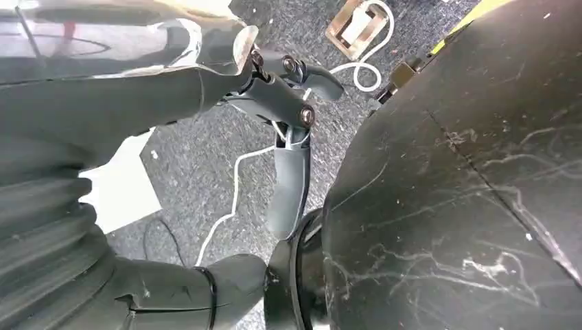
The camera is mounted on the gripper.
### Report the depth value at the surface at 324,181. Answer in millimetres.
About 703 mm from the camera.

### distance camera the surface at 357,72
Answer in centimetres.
Somewhere near 64.0 cm.

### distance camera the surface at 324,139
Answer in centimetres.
That's 70.1 cm.

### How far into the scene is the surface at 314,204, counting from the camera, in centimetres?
The surface at 314,204 sits about 72.3 cm away.

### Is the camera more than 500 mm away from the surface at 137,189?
Yes.

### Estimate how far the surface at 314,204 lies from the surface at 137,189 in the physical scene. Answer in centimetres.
That's roughly 67.2 cm.

